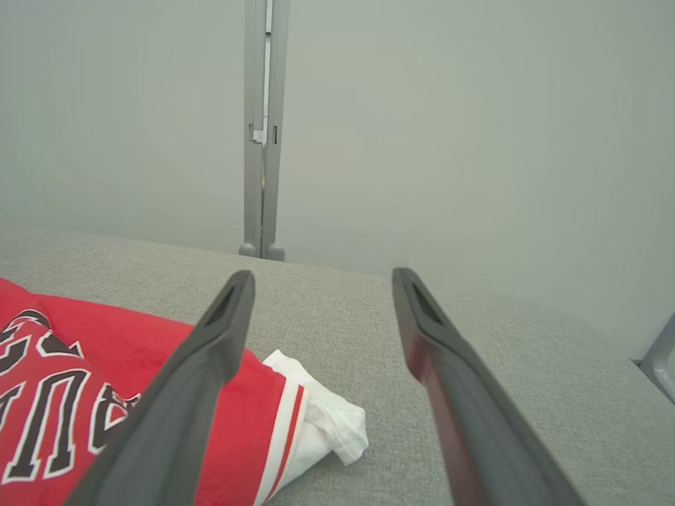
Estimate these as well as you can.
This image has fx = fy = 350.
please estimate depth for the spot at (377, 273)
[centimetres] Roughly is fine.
82 centimetres, roughly.
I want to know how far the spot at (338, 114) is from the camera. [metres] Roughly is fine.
Roughly 0.68 metres from the viewpoint.
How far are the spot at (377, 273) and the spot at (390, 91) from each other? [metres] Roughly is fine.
I get 0.39 metres.
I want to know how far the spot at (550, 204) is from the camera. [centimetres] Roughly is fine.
Its depth is about 73 centimetres.
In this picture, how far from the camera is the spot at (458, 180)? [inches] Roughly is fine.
I'd say 28 inches.
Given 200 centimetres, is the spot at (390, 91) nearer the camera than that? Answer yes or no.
yes
